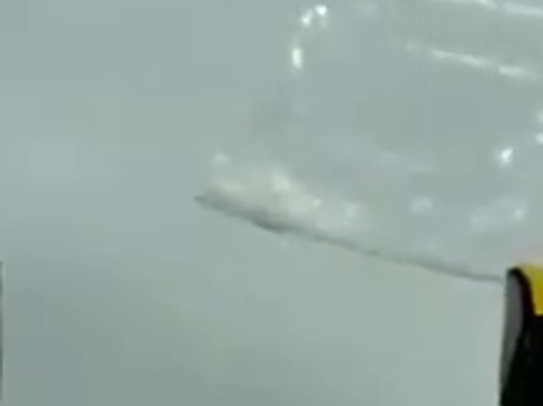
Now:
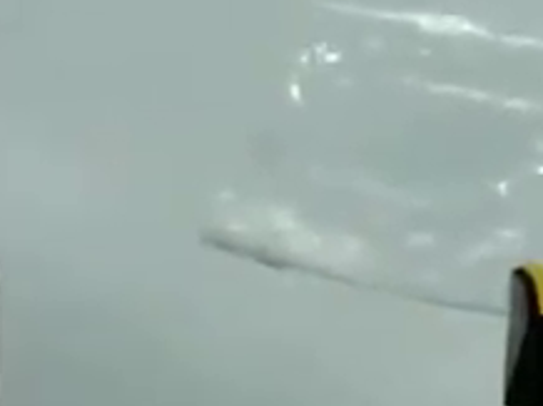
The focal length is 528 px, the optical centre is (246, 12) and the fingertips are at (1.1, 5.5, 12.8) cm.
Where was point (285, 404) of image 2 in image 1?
[284, 373]
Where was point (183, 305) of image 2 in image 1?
[180, 269]
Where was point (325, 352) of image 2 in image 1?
[324, 319]
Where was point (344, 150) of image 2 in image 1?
[345, 114]
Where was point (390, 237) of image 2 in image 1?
[391, 201]
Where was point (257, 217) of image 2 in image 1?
[256, 179]
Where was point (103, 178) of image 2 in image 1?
[100, 141]
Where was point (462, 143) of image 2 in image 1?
[464, 109]
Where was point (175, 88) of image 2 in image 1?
[174, 51]
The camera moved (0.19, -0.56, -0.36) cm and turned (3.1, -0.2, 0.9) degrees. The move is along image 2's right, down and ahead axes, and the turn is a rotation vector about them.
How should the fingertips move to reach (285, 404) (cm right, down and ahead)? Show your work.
Match in image 1: (284, 373)
Lens distortion: too large to triangulate
Depth ≈ 14.4 cm
Right of the camera ≈ 1.3 cm
Down from the camera ≈ 13.4 cm
Offset = (right, down, depth) − fingertips = (1.3, 13.4, 14.4) − (1.1, 5.5, 12.8) = (0.2, 7.9, 1.6) cm
If I closed now, would that point be between the fingertips? no
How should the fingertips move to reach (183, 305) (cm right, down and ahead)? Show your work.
Match in image 1: (180, 269)
Lens distortion: too large to triangulate
Depth ≈ 18.0 cm
Right of the camera ≈ -2.4 cm
Down from the camera ≈ 11.3 cm
Offset = (right, down, depth) − fingertips = (-2.4, 11.3, 18.0) − (1.1, 5.5, 12.8) = (-3.5, 5.8, 5.2) cm
If I closed now, would that point be between the fingertips? no
